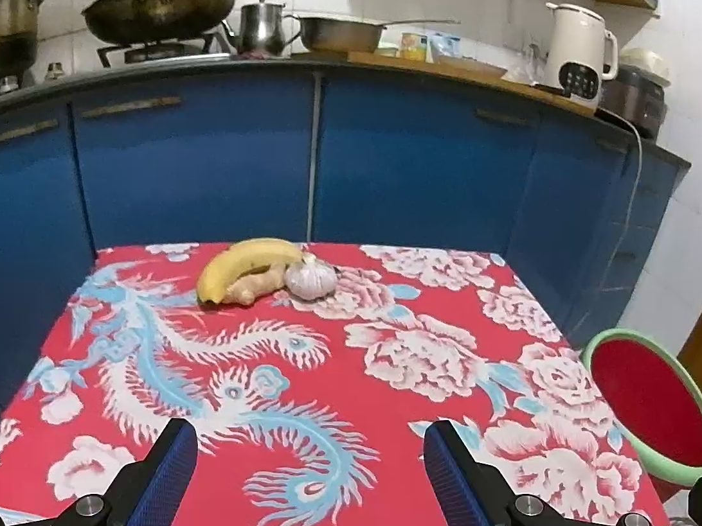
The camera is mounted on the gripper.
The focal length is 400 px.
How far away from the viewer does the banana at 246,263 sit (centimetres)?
Approx. 44.1 centimetres.

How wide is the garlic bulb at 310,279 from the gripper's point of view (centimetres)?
Approx. 5.3 centimetres.

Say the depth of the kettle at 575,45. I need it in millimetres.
Approx. 652 millimetres.

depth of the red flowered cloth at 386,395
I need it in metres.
Approx. 0.320 metres.

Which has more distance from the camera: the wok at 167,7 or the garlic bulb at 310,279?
The wok.

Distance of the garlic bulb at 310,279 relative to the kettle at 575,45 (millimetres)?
Approx. 962 millimetres.

